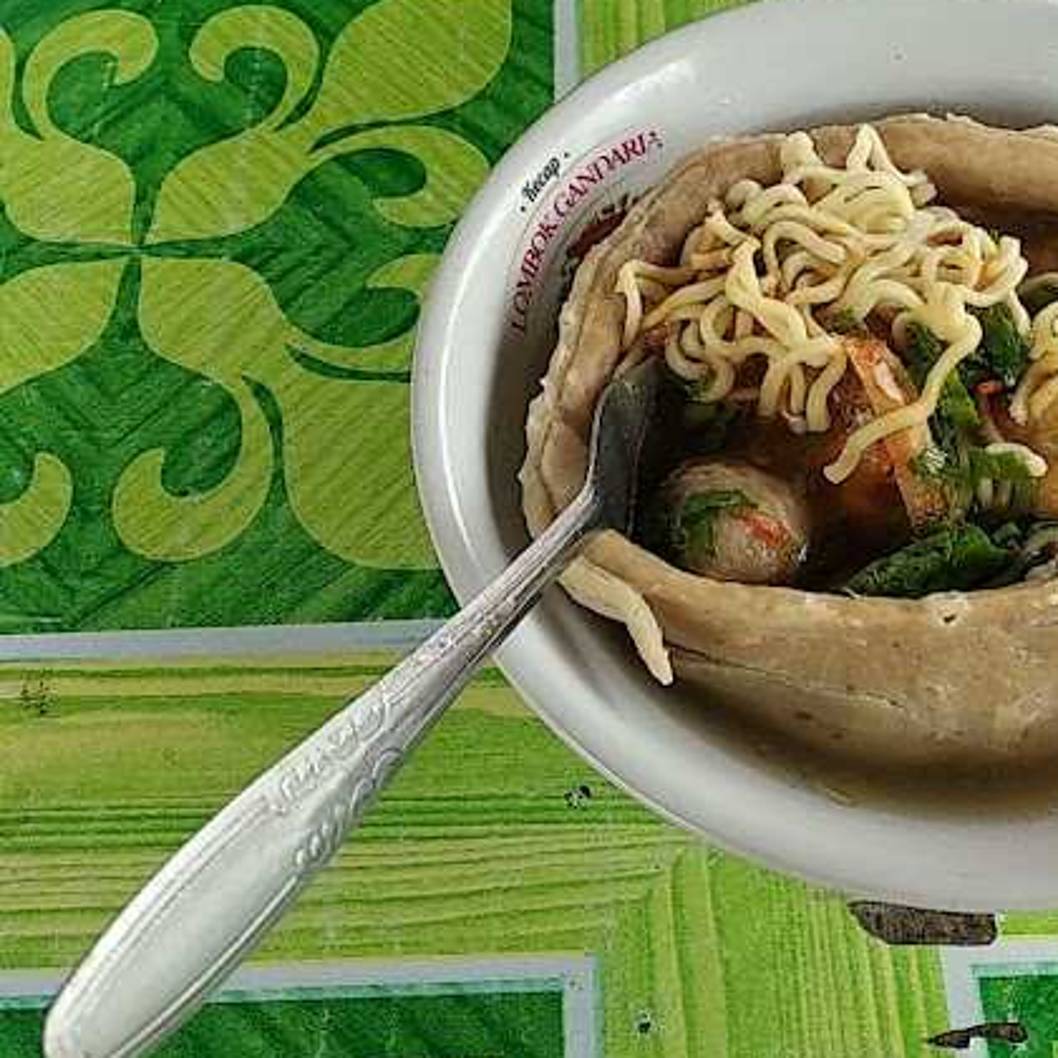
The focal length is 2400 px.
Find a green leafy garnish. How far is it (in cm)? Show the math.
Location: (938, 565)
Endpoints: (842, 590), (1018, 542)
Span in the image = sqrt((1018 - 842)**2 + (590 - 542)**2) = 182 px
True span ~ 3.1 cm
Distance = focal length * true span / span in the image = 2400 * 3.1 / 182 = 40.9 cm
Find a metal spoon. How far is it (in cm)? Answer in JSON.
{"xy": [313, 797], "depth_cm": 36.3}
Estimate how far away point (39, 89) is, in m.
0.564
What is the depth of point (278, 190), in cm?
54.2
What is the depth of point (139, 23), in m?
0.580
